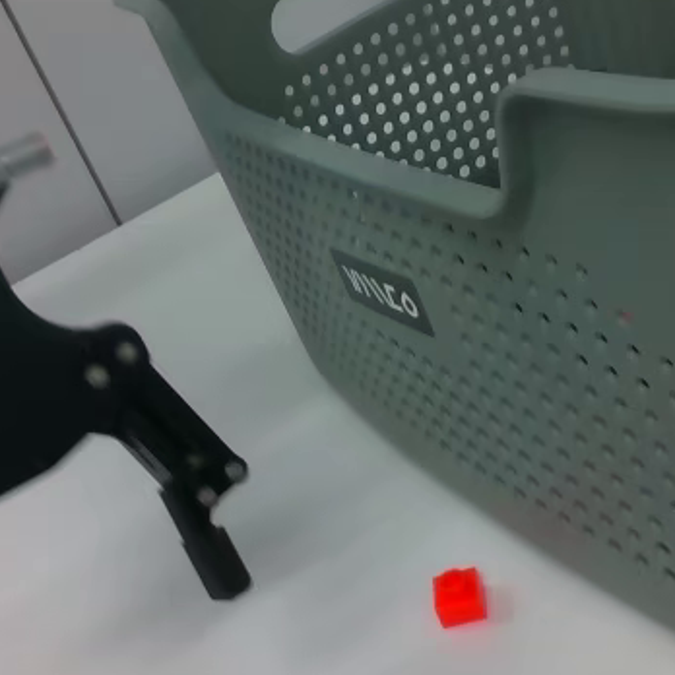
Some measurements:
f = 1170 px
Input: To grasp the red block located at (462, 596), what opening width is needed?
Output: ~1.7cm
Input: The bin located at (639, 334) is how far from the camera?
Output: ~26.8cm
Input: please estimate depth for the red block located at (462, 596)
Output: ~38.9cm
